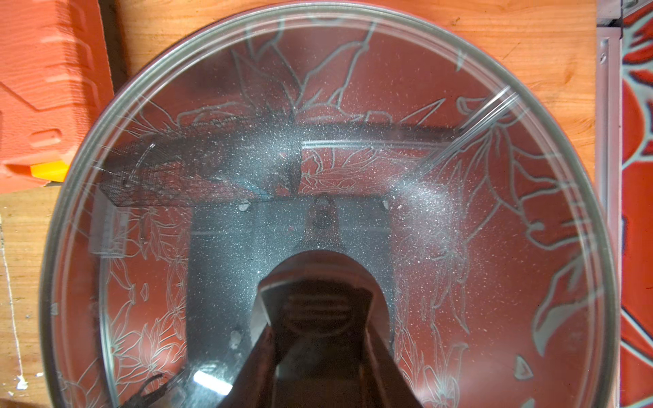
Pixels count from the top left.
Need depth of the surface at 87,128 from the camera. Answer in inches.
6.5 in

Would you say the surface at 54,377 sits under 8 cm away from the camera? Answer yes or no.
no

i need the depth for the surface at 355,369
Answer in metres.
0.072 m

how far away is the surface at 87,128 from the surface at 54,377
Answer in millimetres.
146 mm

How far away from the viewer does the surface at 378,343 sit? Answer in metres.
0.082 m

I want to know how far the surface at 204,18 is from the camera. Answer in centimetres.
22.1 cm

